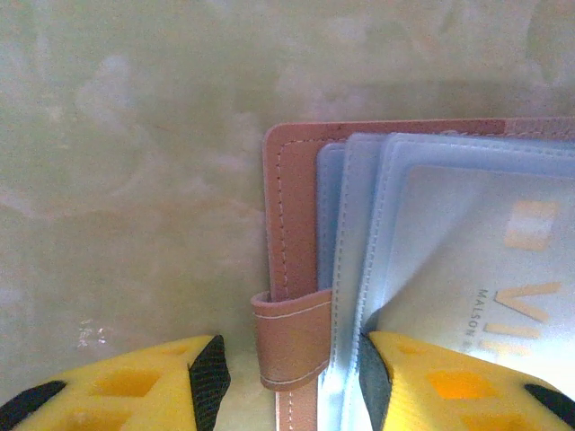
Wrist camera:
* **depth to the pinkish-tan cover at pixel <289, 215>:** 0.082 meters
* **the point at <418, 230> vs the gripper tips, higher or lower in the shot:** Higher
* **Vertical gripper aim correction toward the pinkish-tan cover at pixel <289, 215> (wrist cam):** Up
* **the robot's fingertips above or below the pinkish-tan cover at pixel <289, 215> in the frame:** Below
